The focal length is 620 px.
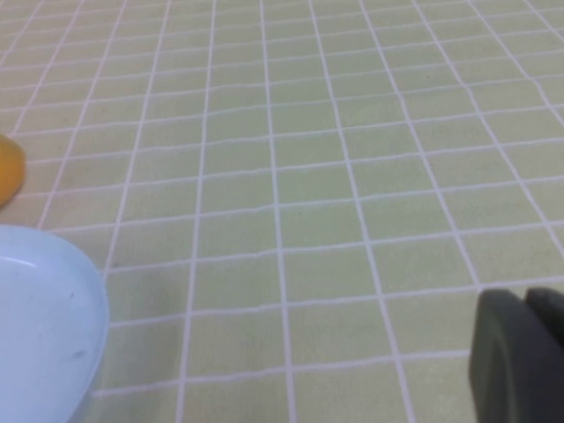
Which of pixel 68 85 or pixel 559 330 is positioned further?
pixel 68 85

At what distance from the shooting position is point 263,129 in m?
0.461

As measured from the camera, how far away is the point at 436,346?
298 mm

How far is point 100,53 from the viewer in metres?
0.582

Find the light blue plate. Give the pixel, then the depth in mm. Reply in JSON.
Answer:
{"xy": [17, 343], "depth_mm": 310}

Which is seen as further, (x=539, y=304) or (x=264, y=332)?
(x=264, y=332)

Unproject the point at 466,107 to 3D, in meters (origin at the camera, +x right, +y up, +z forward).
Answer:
(0.137, 0.078, 0.464)

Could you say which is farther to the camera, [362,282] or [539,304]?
[362,282]

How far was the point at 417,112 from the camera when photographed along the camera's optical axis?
46.4cm

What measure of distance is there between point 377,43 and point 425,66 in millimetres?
59

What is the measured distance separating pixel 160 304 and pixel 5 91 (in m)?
0.305

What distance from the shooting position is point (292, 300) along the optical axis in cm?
32.7

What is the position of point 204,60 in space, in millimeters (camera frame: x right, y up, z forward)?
(-69, 134, 557)

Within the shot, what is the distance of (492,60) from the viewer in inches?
20.28

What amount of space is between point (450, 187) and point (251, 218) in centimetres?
12.7

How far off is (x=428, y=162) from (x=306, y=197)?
87 mm

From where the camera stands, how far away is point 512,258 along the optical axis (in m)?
0.339

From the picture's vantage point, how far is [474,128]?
0.441 meters
